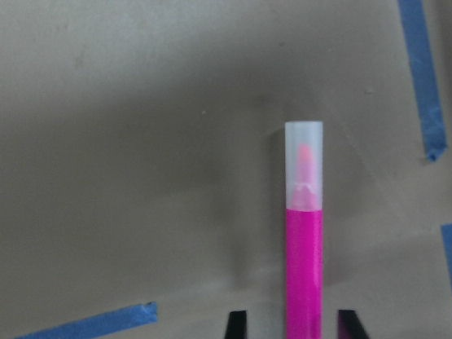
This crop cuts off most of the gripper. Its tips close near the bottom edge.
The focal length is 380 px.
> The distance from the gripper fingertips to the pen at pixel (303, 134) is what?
About 84 mm
